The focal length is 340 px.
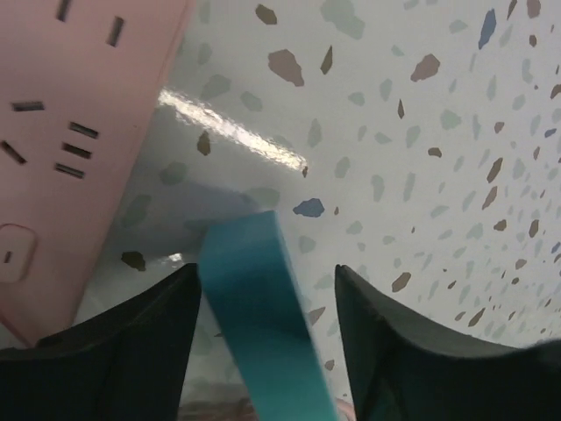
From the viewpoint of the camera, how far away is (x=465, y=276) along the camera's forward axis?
29.4cm

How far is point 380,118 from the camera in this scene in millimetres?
189

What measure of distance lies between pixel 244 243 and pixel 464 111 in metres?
0.178

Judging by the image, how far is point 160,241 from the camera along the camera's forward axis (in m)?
0.154

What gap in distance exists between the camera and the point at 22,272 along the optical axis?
0.424 ft

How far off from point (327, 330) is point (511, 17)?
0.231m

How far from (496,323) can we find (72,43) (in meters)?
0.421

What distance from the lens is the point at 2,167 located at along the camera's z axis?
117mm

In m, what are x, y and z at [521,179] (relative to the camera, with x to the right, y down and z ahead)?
(0.197, -0.028, 0.282)

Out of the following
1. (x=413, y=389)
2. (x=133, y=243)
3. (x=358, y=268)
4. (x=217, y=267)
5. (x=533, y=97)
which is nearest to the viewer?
(x=413, y=389)

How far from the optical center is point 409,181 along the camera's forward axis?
217 millimetres

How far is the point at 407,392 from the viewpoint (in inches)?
2.57

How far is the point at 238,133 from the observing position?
154mm

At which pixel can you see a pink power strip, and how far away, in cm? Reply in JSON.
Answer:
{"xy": [62, 132], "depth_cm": 12.2}

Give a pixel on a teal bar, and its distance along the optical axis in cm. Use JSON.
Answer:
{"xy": [263, 324], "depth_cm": 12.8}

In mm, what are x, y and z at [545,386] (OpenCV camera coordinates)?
(28, 18, 36)

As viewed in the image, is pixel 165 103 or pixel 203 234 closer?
pixel 165 103

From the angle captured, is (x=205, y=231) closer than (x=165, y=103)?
No

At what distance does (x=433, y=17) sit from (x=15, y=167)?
206 mm
